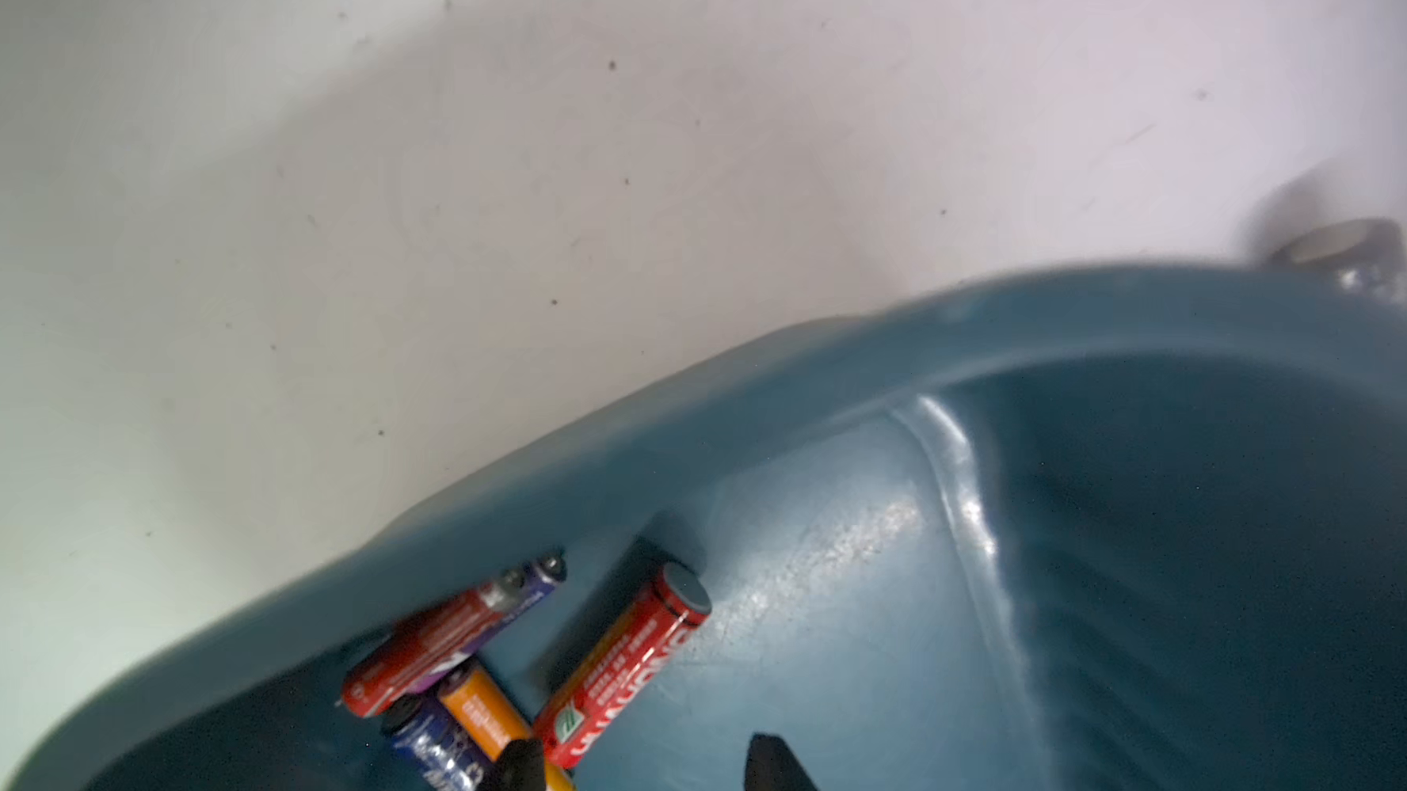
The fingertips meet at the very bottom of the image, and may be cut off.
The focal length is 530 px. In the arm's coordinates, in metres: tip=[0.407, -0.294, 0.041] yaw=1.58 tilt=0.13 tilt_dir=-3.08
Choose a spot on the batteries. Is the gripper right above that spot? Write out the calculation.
Batteries: pixel (619, 667)
Spot straight below the gripper: (652, 686)
Gap right in the image: about -0.007 m
Gap up in the image: about 0.004 m
Image right, in the arm's axes = (cos(yaw), sin(yaw)) = (cos(1.58), sin(1.58)) = (-0.009, 1.000)
Image up, in the arm's axes = (-sin(yaw), cos(yaw)) = (-1.000, -0.009)
Move = gap right * image right + gap up * image up = -0.007 * (-0.009, 1.000) + 0.004 * (-1.000, -0.009) = (-0.004, -0.007) m
Target = tip + move = (0.407, -0.294) + (-0.004, -0.007) = (0.403, -0.301) m
Distance to move = sqrt((-0.004)^2 + (-0.007)^2) = 0.008 m
Lined up (within 0.02 m)? 0.008 < 0.02, so yes
